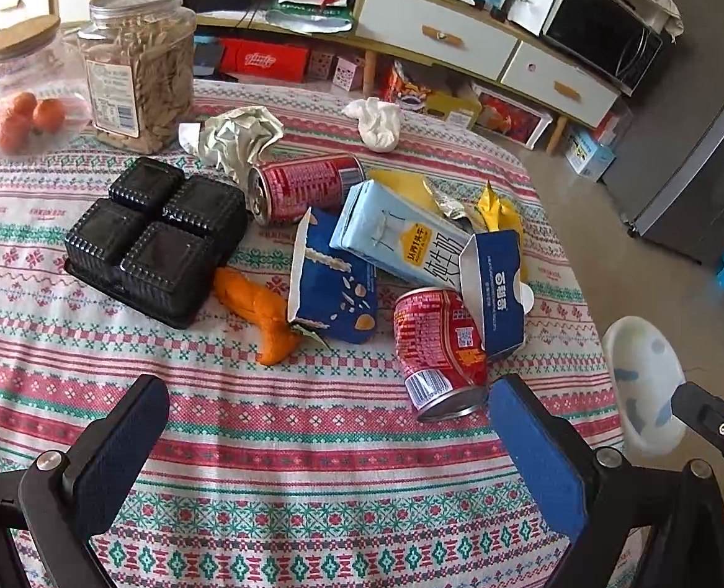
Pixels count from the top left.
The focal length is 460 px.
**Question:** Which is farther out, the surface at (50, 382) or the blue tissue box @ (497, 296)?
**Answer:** blue tissue box @ (497, 296)

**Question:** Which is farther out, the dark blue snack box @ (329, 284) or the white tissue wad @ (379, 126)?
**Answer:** white tissue wad

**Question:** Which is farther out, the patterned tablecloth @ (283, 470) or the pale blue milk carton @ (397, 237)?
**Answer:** pale blue milk carton

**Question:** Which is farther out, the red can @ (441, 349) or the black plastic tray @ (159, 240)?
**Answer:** red can

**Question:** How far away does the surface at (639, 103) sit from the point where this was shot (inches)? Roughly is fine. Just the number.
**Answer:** 42

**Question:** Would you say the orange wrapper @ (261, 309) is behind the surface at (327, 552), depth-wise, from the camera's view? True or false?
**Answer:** True

